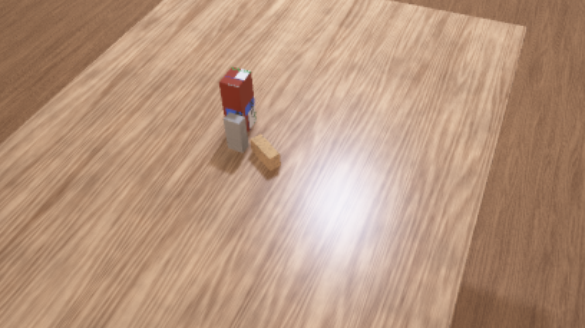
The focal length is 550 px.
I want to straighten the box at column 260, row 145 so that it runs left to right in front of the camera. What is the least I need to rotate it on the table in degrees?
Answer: Roughly 55 degrees
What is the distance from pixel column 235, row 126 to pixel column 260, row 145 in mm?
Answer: Roughly 47 millimeters
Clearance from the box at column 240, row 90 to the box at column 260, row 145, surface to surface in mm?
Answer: Roughly 34 millimeters
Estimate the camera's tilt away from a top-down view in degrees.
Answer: Roughly 44 degrees
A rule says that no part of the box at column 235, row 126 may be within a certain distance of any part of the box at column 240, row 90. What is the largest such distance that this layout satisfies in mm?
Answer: Roughly 15 millimeters
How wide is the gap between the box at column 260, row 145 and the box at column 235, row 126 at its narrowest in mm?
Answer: Roughly 9 millimeters
